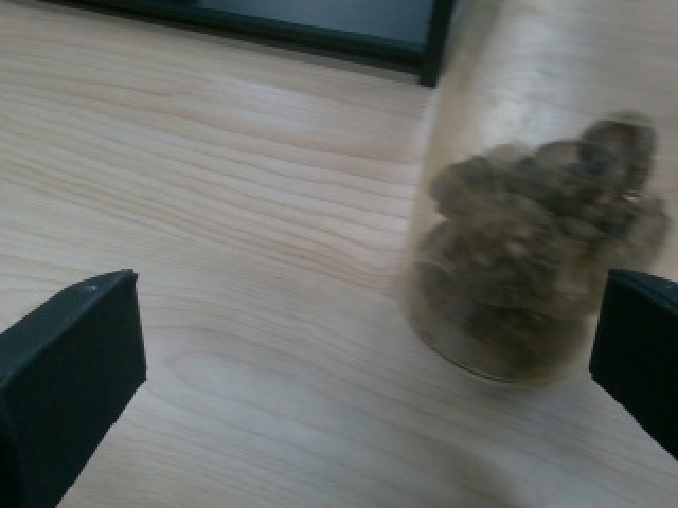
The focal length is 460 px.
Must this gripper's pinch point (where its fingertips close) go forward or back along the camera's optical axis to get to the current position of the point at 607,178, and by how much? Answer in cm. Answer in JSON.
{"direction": "back", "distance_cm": 2.2}

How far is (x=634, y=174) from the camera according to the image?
0.090 meters

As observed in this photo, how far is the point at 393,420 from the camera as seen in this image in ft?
0.408

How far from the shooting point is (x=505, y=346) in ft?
0.400

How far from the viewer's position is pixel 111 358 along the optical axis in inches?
2.97

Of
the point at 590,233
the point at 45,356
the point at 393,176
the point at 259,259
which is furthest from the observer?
the point at 393,176

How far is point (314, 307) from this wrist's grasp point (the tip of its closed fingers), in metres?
0.039

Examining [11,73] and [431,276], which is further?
[11,73]

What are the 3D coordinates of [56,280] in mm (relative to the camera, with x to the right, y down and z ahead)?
(-94, 9, 149)

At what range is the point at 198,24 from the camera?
276 mm

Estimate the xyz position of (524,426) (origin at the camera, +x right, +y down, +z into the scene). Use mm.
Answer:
(50, 47, 125)

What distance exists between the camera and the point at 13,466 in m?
0.055

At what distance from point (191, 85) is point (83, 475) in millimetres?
189

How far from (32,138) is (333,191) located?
0.137 meters

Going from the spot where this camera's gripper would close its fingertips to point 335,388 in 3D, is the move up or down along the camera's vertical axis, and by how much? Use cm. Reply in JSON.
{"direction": "down", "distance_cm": 3.1}

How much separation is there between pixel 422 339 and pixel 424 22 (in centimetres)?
21.9

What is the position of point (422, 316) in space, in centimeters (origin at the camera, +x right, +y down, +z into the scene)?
(2.4, 1.8, 13.6)

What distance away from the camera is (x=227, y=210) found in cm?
17.5

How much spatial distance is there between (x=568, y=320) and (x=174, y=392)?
10.5cm

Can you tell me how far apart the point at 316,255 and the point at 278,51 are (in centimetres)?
15.8

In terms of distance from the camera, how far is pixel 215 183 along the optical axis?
18.5 cm

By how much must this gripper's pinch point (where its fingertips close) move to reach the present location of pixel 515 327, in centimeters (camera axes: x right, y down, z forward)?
(3.8, 1.2, 0.4)

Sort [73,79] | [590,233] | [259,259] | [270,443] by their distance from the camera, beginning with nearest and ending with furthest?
[590,233], [270,443], [259,259], [73,79]

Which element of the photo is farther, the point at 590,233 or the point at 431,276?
the point at 431,276

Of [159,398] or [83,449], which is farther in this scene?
[159,398]

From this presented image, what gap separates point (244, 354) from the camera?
0.135 m
